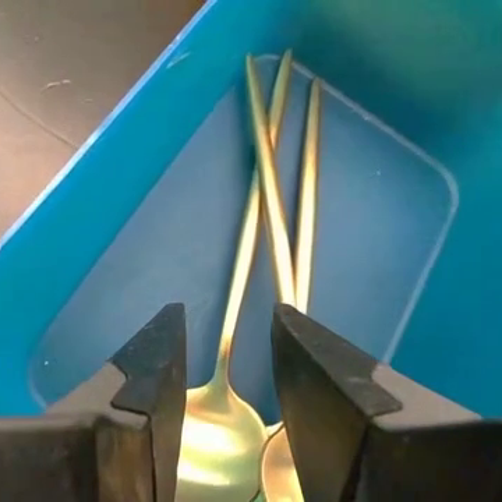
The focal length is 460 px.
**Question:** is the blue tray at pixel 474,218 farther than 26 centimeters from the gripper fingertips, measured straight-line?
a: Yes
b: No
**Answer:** b: No

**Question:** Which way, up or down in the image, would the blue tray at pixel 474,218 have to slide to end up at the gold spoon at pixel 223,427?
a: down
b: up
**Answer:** a: down

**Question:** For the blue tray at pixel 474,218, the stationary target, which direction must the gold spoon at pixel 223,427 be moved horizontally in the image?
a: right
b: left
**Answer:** a: right

